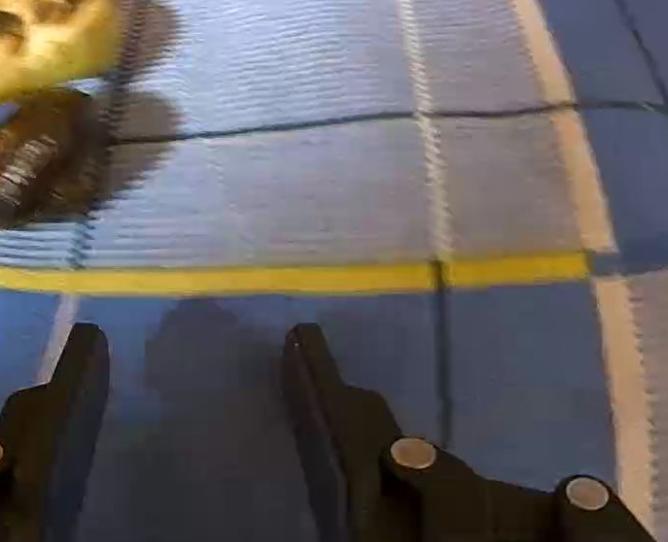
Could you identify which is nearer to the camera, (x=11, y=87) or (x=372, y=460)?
(x=372, y=460)

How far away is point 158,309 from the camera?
14.2 centimetres

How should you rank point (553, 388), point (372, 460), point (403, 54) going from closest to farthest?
point (372, 460) < point (553, 388) < point (403, 54)

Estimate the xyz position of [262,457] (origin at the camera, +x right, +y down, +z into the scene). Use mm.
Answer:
(-14, 40, 124)

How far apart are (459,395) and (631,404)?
0.040m

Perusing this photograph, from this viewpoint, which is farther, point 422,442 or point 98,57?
point 98,57

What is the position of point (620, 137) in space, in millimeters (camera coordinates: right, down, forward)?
(81, -33, 150)

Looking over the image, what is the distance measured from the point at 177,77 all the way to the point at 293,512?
0.133 meters

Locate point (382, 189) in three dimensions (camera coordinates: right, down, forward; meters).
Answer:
(0.013, -0.020, 0.152)

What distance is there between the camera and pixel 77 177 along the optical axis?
0.144 metres

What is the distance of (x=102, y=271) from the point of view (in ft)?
0.486

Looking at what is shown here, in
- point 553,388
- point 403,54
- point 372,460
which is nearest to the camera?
point 372,460

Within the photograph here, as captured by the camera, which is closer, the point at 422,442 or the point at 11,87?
the point at 422,442

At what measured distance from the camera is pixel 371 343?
134 mm

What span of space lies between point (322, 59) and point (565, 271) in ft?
0.312

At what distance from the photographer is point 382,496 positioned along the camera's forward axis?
0.080m

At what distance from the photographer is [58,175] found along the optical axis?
0.138 m

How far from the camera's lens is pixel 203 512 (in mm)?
119

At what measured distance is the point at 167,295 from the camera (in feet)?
0.471

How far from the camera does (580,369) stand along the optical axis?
4.93 inches

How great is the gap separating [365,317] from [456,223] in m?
0.032

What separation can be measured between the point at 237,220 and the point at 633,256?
0.333ft

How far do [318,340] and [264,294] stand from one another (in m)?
0.033
